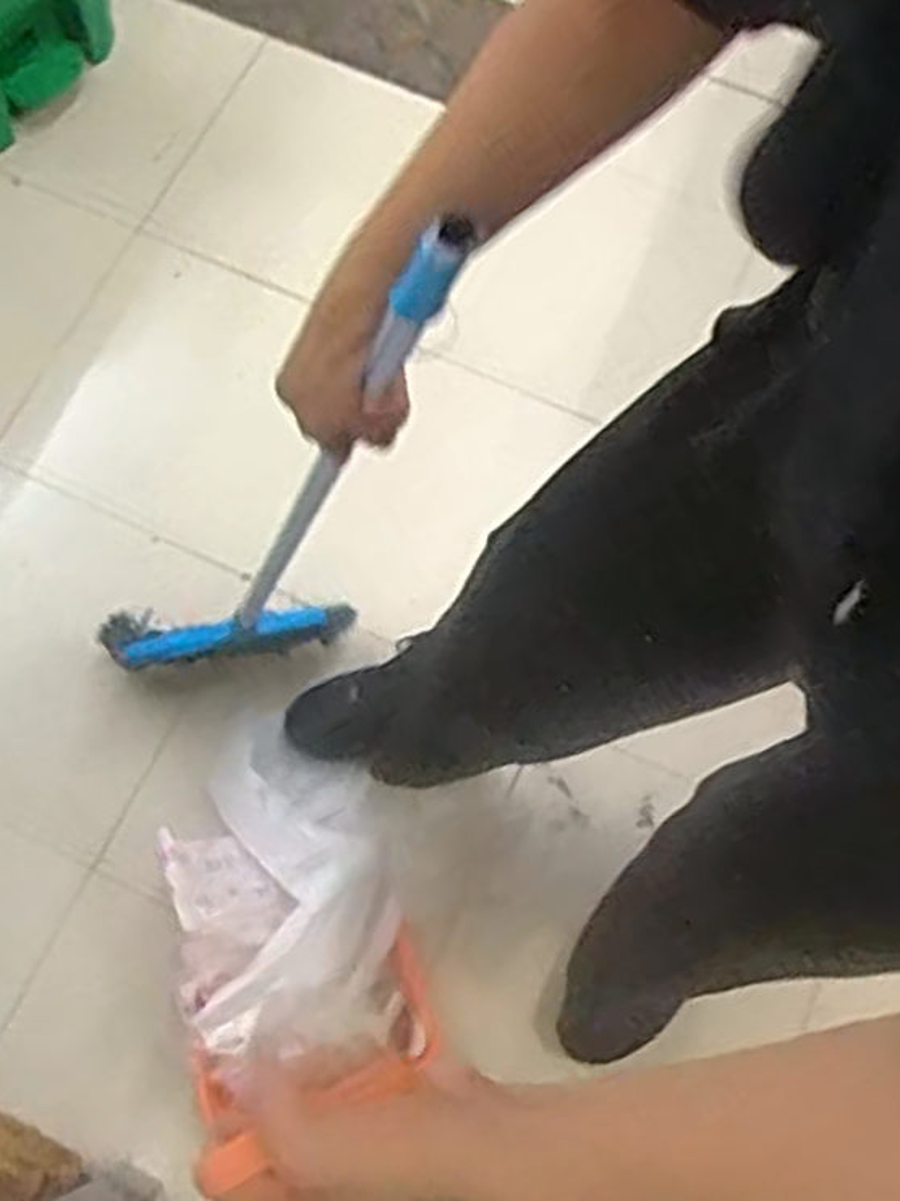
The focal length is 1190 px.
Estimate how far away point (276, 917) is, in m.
1.239
